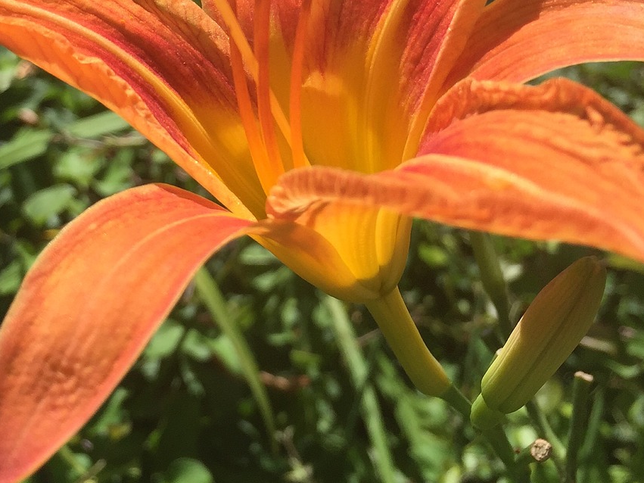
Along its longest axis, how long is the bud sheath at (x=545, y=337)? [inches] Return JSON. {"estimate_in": 1.3}
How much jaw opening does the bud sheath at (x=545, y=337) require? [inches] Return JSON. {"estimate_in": 0.4}
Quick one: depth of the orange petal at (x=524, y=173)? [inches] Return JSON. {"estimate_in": 7.7}
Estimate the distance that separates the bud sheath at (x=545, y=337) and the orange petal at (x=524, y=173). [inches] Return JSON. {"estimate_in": 1.7}
